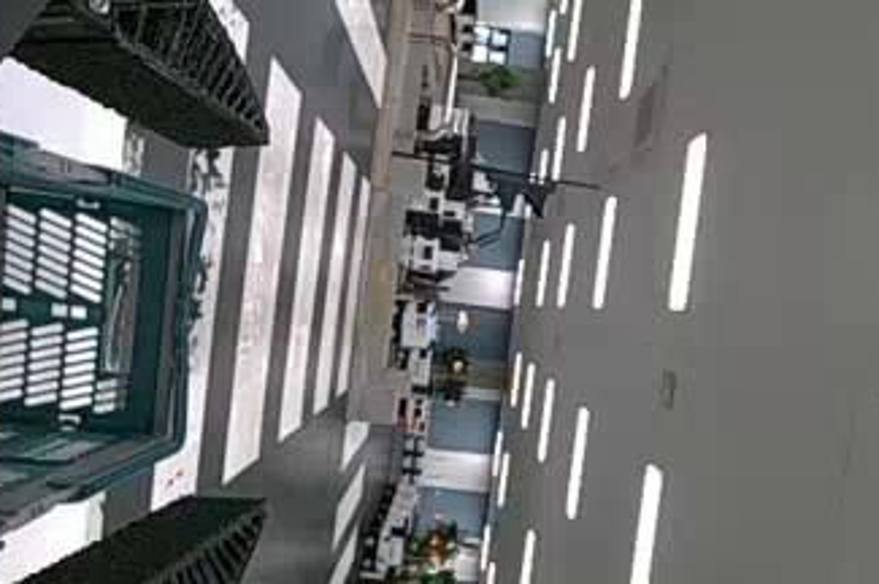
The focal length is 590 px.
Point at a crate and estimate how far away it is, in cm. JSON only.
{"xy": [101, 250], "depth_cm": 45.0}
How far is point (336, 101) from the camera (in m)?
4.42
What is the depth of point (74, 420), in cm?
45.6
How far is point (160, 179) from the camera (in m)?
2.09
